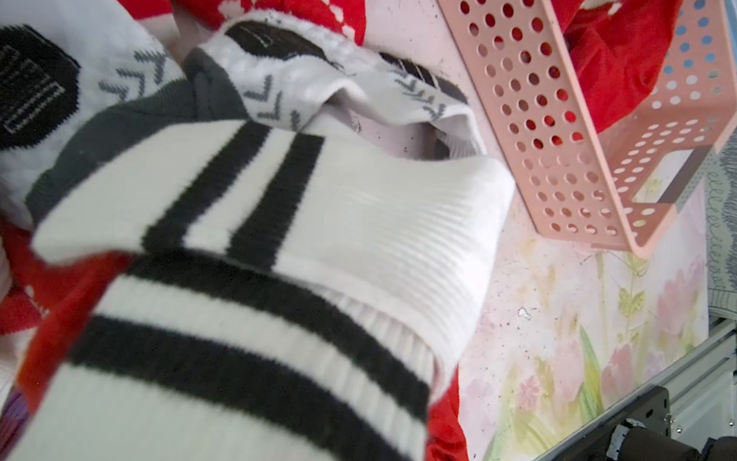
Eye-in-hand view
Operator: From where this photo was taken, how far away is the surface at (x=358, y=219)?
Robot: ~3.9 inches.
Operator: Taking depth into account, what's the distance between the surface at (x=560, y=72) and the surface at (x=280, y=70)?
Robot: ~7.2 inches.
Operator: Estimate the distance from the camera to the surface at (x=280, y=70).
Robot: ~6.4 inches.
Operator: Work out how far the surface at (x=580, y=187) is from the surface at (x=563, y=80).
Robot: ~3.0 inches.
